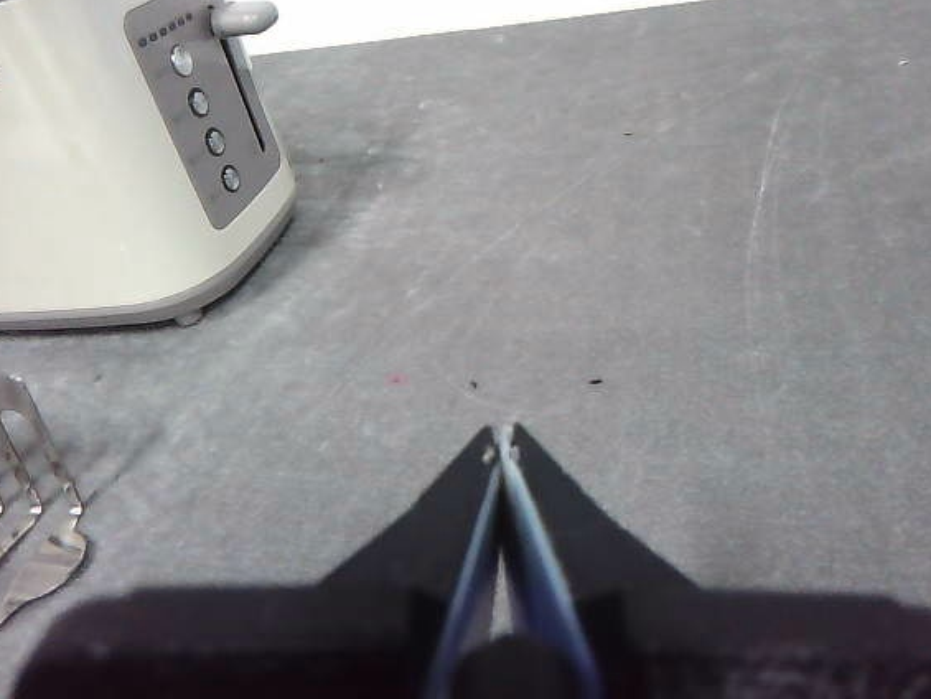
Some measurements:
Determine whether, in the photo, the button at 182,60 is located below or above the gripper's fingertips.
The button at 182,60 appears above the gripper's fingertips in the photo.
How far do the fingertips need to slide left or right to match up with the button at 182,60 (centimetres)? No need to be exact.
The arm's lateral step to align the jaws with the button at 182,60 is 15 centimetres to the left.
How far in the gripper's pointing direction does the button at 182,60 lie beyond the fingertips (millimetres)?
Looking down the gripper's axis, the fingertips are behind the button at 182,60 by 265 millimetres.
